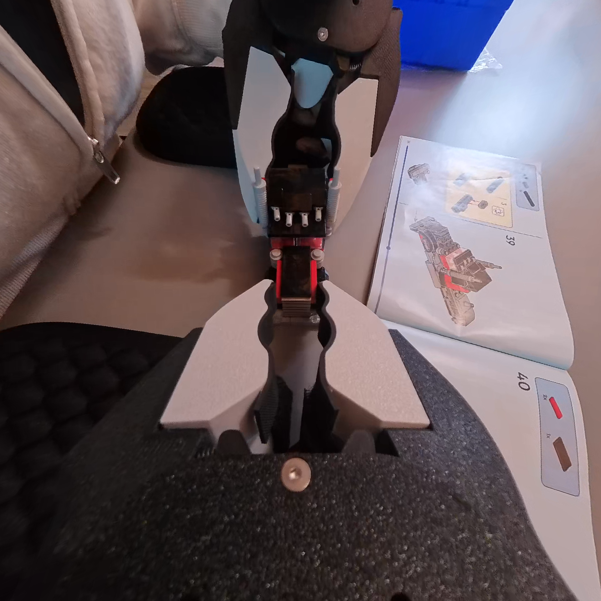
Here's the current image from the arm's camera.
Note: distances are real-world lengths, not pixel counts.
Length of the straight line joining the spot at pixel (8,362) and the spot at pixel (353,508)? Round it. 18 centimeters
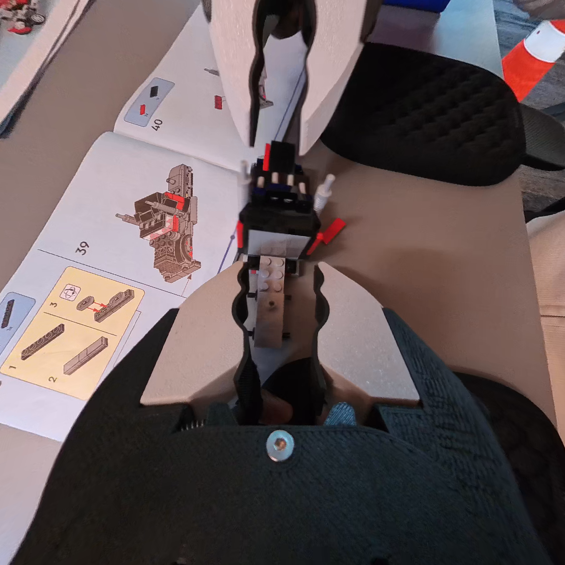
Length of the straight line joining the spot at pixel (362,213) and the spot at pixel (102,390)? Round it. 19 centimeters
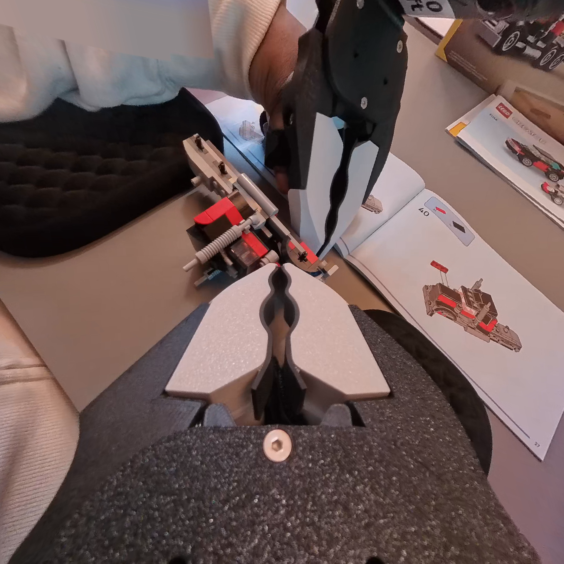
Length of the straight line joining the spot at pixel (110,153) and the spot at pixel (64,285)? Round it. 10 centimeters
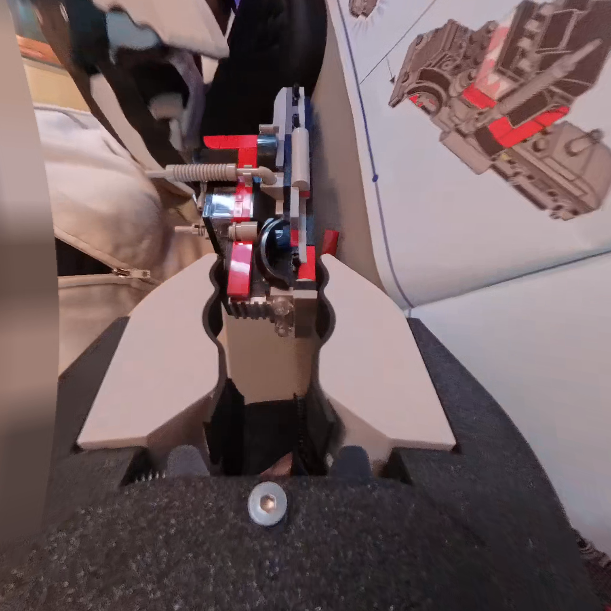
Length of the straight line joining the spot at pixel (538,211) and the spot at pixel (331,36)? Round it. 14 centimeters
